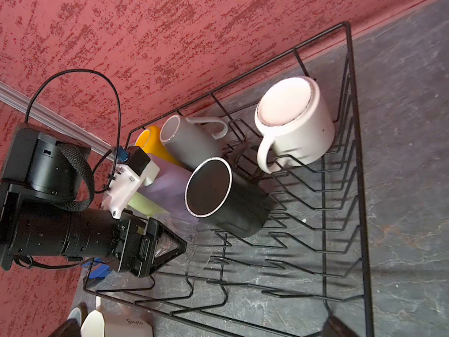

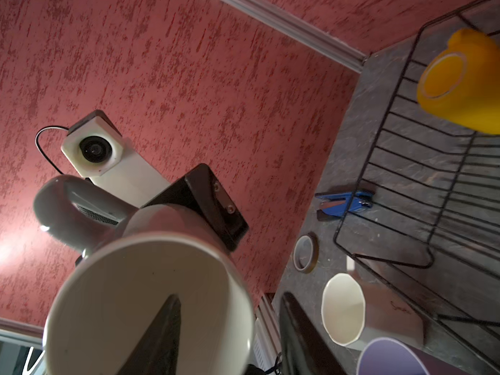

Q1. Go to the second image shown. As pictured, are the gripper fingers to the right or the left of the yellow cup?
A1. Left

